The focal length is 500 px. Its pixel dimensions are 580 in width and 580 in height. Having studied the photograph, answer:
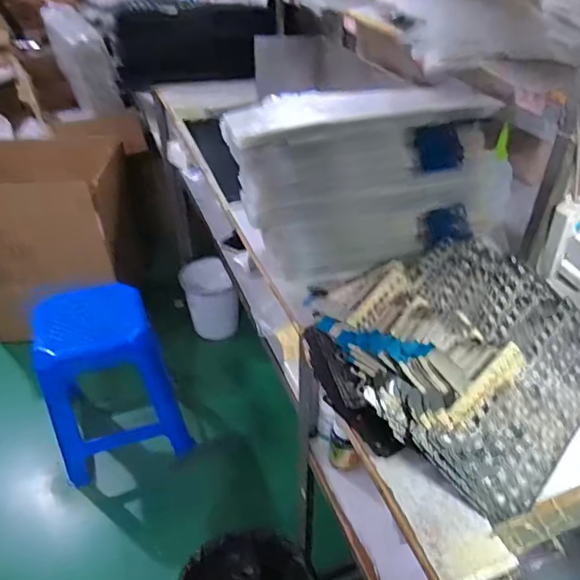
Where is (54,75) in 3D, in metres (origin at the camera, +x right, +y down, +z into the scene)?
(-0.966, -0.867, 2.213)

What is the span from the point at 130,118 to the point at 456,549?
1.94 m

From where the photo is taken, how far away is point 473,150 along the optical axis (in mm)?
759

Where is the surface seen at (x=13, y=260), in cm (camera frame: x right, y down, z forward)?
(-93.9, -8.9, 177.2)

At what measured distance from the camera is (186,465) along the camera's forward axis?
4.732 ft

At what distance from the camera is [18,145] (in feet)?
6.15

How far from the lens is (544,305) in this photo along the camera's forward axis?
2.005 feet

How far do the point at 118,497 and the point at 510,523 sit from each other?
119.5 centimetres

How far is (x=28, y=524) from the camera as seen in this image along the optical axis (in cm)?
143.1

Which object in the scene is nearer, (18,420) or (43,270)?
(18,420)

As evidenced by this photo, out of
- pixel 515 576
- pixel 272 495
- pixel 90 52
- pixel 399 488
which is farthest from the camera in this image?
pixel 90 52

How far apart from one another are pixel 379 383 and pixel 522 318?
21.5cm

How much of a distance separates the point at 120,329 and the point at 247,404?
1.593ft

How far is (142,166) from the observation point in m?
1.92

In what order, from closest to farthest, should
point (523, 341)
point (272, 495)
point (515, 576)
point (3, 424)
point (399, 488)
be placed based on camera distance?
point (515, 576)
point (399, 488)
point (523, 341)
point (272, 495)
point (3, 424)

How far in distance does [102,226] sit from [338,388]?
129.8cm

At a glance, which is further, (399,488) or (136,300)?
(136,300)

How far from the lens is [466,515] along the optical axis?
17.47 inches

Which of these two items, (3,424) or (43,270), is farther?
(43,270)

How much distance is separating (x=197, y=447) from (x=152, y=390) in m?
0.28

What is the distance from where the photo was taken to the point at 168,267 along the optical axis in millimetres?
2032

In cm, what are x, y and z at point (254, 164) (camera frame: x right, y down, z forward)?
(-4.4, -15.9, 66.9)

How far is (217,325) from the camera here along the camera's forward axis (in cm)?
183.9
